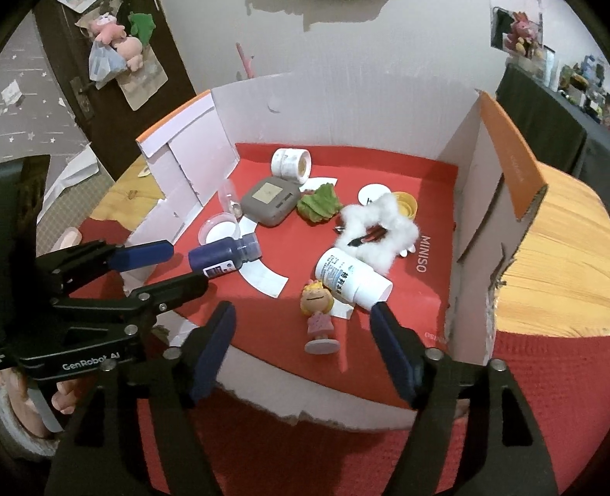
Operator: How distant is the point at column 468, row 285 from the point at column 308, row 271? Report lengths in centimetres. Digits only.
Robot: 12.0
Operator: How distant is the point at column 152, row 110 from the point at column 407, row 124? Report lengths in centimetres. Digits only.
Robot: 148.1
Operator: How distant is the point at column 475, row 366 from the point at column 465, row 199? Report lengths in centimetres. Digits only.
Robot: 15.9
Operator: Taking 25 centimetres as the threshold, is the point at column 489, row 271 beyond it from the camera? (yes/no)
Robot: No.
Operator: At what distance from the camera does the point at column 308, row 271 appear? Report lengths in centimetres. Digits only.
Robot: 18.4
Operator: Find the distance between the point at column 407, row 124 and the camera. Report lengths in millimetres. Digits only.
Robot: 176
